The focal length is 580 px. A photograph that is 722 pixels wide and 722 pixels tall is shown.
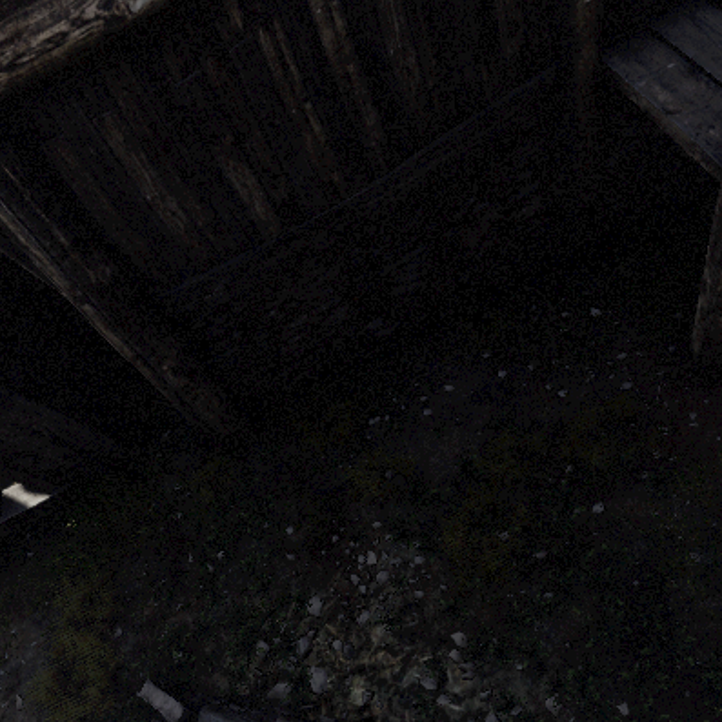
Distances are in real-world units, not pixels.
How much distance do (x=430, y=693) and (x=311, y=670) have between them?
1.19 meters

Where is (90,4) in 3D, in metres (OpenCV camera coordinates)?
(-1.82, -2.36, 4.00)

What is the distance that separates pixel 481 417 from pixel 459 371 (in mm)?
702

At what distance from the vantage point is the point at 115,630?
21.3ft

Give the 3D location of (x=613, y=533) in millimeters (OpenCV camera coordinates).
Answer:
(2417, 1686, 5572)

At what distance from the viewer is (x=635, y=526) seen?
5.55 metres

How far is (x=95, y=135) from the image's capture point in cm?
468

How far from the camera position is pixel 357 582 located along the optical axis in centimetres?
593

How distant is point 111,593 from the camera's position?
21.7 ft

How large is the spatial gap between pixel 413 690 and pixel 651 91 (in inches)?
225

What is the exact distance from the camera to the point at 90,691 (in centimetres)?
582

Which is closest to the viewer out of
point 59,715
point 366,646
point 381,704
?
point 381,704

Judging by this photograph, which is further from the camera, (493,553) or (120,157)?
(493,553)

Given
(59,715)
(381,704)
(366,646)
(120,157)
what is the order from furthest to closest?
(59,715) > (366,646) > (381,704) > (120,157)

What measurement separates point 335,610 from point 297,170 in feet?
14.3

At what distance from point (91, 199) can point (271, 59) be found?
191 centimetres

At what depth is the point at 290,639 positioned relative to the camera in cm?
580

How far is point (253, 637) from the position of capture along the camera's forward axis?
5886mm

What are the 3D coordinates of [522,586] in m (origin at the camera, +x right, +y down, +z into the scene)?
(1.52, 2.15, 5.41)

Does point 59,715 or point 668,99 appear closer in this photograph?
point 668,99

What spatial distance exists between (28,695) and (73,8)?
21.9ft

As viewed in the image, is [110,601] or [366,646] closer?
[366,646]

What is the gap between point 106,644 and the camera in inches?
244
